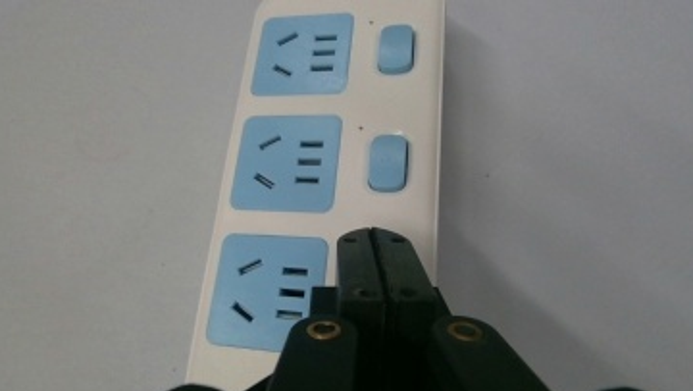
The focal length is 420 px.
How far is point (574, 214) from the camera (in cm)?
14.2
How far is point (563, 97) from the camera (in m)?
0.154
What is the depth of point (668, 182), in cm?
13.8
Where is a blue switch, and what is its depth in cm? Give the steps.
Pixel: (397, 47)
Edge pixels: (380, 50), (412, 50)
Apparent size = 412 − 380 = 32 px
True size ≈ 1.1 cm
Distance from the camera = focal length × true size / apparent size = 420 × 1.1 / 32 = 14.4 cm
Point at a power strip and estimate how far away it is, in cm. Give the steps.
Pixel: (333, 155)
Edge pixels: (223, 177), (435, 215)
Apparent size = √((435 − 223)² + (215 − 177)²) = 215 px
True size ≈ 6.9 cm
Distance from the camera = focal length × true size / apparent size = 420 × 6.9 / 215 = 13.5 cm
